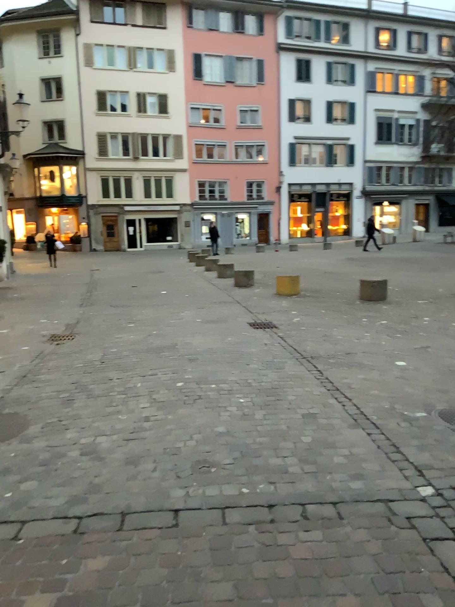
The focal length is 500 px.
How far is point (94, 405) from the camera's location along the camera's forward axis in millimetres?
4027

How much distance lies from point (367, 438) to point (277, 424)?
2.03 feet

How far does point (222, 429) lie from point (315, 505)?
109 cm

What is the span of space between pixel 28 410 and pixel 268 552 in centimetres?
263

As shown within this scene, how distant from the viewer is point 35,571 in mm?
2033

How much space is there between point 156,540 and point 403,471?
1418 mm

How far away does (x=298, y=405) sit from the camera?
388 cm

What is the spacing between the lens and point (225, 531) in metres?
2.26

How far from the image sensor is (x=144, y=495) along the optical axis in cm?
260

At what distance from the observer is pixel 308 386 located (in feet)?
14.3

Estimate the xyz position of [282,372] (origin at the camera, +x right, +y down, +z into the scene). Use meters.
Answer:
(0.53, 0.72, 4.77)

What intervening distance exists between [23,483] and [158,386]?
1.74 metres

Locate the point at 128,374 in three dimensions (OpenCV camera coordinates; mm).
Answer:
(-950, 750, 4820)

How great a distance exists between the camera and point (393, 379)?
14.5ft

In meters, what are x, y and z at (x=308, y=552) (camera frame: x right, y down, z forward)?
(0.34, 1.07, 2.10)

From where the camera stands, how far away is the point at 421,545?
2.13m

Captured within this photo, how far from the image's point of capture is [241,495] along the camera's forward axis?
2568mm

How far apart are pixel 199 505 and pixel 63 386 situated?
2.50m
